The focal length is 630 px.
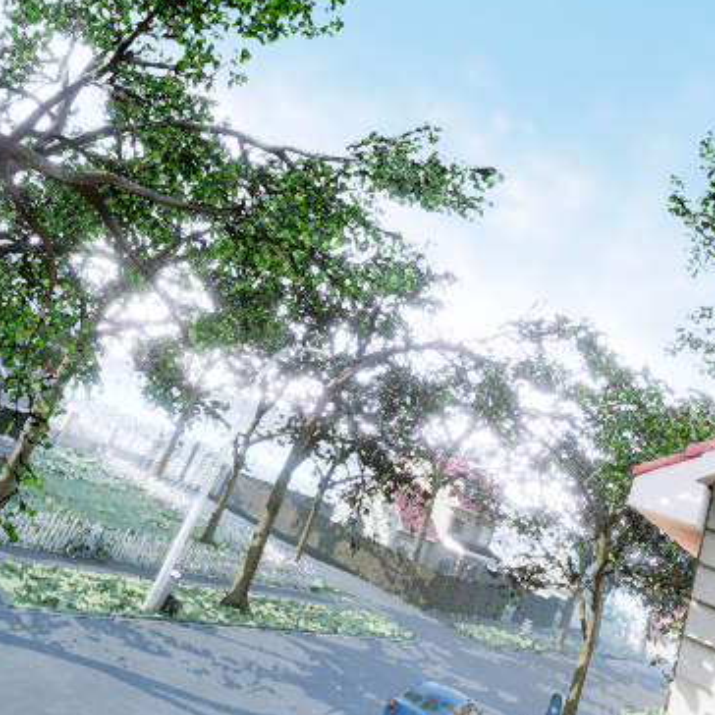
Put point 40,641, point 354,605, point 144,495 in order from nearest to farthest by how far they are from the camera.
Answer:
point 40,641, point 354,605, point 144,495

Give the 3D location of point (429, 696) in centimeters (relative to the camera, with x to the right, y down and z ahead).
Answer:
(220, 923, 1928)

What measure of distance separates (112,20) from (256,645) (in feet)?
60.1

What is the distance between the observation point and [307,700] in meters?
18.7

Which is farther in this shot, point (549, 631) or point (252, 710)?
point (549, 631)

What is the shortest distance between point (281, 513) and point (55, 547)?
2857 cm

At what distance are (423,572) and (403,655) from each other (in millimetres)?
14024

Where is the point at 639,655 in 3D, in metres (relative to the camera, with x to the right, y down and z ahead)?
(29.78, 30.11, 68.26)

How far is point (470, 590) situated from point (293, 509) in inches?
545

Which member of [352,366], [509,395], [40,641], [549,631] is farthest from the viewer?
[549,631]

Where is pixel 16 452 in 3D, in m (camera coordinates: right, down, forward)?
(-10.84, 2.76, 22.45)

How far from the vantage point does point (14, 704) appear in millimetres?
12915

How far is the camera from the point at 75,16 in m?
18.7

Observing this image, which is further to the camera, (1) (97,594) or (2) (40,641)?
(1) (97,594)

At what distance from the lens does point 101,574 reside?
21.8 m

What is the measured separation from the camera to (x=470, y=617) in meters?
44.9

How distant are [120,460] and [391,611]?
19777mm

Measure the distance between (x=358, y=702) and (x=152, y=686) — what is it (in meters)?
6.87

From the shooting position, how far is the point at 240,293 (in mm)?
20431

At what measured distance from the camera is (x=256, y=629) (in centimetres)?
2321

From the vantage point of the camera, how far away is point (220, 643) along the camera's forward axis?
66.9ft

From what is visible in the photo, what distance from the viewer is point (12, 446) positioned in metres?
30.2

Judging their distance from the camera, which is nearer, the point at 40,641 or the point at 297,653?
the point at 40,641
